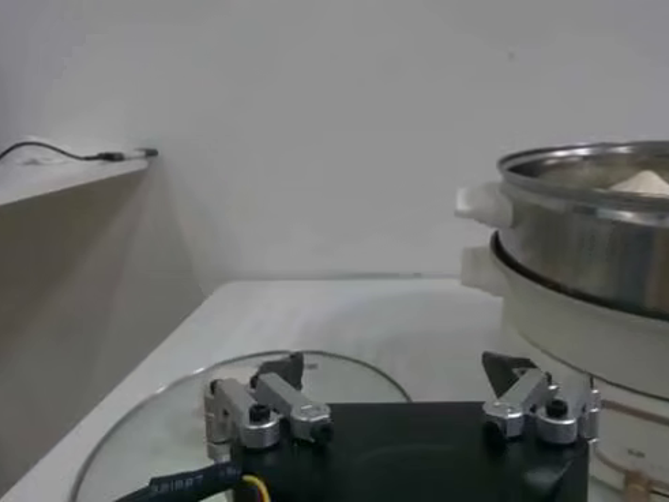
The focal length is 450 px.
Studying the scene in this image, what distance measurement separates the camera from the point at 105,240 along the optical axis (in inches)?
31.59

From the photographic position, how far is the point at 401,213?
2.290ft

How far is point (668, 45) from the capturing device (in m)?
0.55

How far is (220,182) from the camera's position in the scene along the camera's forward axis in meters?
0.73

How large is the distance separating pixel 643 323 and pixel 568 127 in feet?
1.46

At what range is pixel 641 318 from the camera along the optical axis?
0.825ft

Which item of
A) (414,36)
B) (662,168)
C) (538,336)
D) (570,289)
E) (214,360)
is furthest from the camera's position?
(414,36)

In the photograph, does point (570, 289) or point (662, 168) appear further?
point (662, 168)

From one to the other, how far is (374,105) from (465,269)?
1.147 ft

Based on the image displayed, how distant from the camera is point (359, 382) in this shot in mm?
458

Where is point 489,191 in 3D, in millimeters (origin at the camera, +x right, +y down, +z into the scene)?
(127, -48, 359)

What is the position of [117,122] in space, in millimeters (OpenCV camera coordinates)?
(-337, -201, 730)

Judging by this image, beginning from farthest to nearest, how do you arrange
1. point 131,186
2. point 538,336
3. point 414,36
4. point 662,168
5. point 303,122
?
1. point 131,186
2. point 303,122
3. point 414,36
4. point 662,168
5. point 538,336

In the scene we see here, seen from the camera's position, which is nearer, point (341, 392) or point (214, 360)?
point (341, 392)

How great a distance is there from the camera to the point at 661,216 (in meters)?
0.24

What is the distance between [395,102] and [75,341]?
737 mm

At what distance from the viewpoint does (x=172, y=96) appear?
70.2cm

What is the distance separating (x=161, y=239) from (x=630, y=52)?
75.6cm

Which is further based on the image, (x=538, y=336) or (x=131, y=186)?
(x=131, y=186)

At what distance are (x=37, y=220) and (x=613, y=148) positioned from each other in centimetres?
88.1

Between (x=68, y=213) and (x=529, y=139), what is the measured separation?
756mm

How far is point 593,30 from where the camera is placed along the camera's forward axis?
1.857ft

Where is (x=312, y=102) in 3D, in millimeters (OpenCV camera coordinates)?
(-30, -217, 667)
